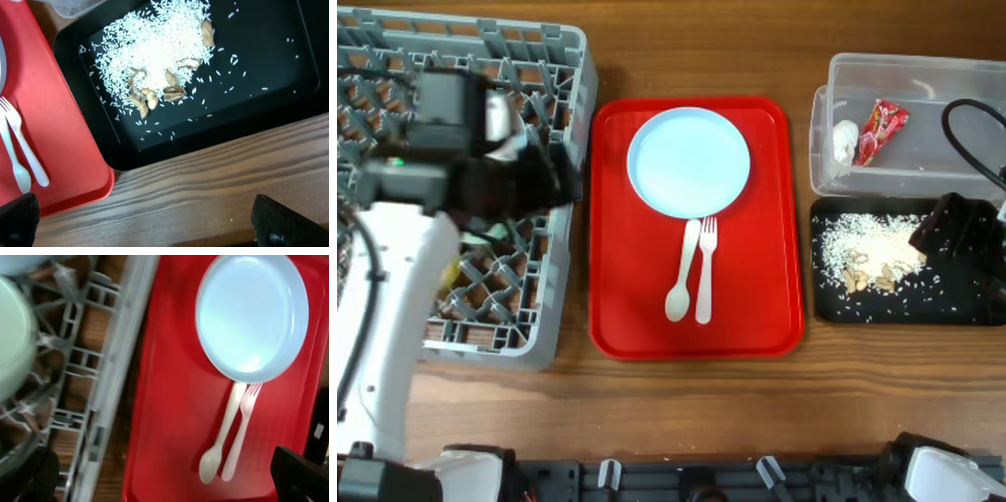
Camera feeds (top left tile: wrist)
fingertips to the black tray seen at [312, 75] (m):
0.238
